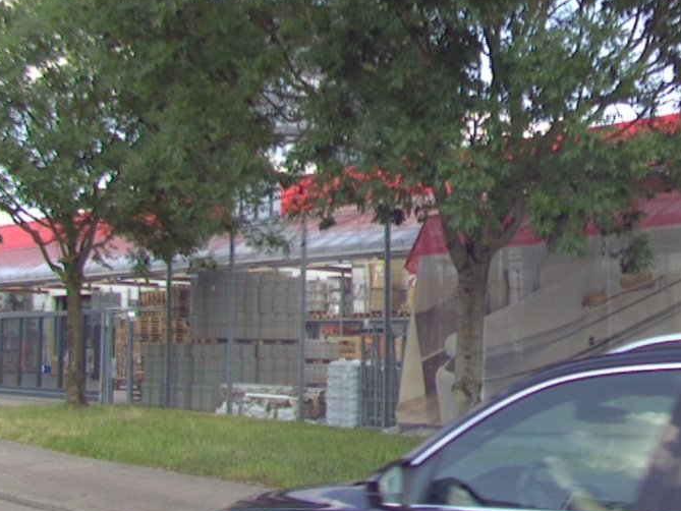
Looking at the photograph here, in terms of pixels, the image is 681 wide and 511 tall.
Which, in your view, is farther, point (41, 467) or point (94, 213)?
point (94, 213)

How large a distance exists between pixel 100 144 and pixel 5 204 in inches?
79.9

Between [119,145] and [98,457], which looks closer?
[98,457]

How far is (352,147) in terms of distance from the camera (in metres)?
11.7

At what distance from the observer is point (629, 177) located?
9.55m

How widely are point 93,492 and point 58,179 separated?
27.5ft

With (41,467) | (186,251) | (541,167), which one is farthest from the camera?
(186,251)

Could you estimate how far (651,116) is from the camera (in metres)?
11.3

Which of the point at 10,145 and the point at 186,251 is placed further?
the point at 186,251

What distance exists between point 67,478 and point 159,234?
12.1 m

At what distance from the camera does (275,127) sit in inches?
550

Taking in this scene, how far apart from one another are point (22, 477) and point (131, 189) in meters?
6.88

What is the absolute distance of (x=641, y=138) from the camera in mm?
9218

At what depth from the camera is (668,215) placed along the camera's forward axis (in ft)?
46.2

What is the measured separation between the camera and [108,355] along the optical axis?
1040 inches

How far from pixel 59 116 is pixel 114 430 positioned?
7791 millimetres

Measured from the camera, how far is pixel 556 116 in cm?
940

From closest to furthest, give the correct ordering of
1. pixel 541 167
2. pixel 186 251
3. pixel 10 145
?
pixel 541 167
pixel 10 145
pixel 186 251

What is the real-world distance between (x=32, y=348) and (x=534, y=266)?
19.0m

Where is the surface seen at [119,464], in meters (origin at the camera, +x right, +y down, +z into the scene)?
(-3.02, 2.86, 14.56)

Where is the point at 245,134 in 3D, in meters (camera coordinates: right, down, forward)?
(-1.06, -1.37, 12.37)

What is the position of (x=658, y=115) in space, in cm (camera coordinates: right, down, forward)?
(361, -154, 1126)

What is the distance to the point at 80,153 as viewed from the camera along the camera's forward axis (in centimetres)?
1948
